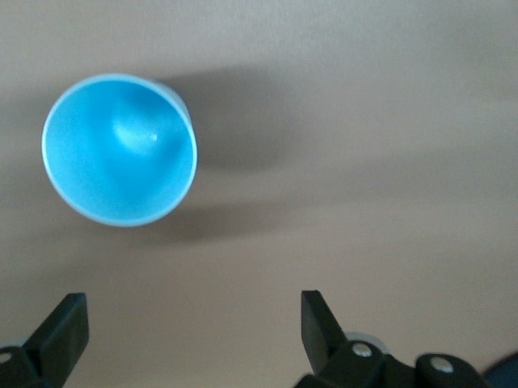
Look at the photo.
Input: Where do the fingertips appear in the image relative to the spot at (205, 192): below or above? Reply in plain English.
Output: The fingertips appear below the spot at (205, 192) in the image.
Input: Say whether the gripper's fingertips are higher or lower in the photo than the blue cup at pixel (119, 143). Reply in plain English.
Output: In the photo, the gripper's fingertips appear lower than the blue cup at pixel (119, 143).
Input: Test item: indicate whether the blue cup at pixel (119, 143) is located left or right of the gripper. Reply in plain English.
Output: The lateral correction needed for the blue cup at pixel (119, 143) is to the left.
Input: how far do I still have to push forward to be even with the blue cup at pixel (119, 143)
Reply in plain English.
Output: Looking down the gripper's axis, the fingertips are behind the blue cup at pixel (119, 143) by 101 millimeters.
